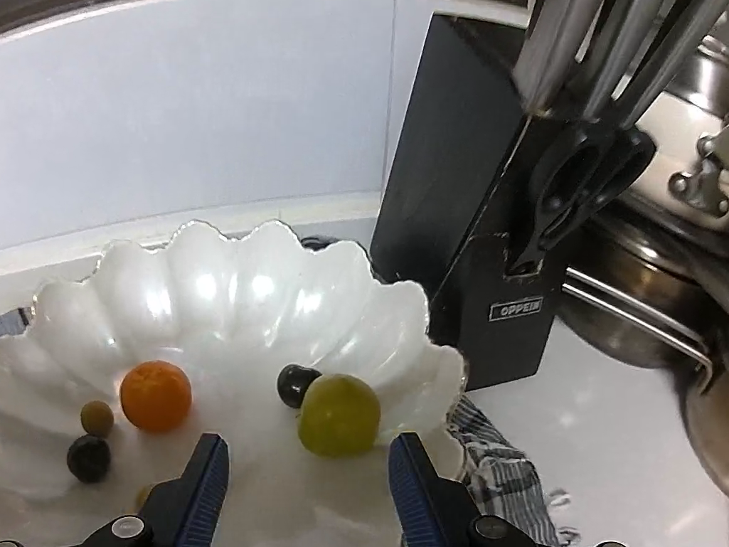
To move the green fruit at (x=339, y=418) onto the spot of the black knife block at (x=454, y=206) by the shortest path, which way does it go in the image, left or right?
right

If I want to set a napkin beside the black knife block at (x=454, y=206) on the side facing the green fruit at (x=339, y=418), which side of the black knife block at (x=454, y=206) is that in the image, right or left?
left

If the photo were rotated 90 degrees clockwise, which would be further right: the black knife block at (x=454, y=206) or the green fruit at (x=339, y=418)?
the black knife block

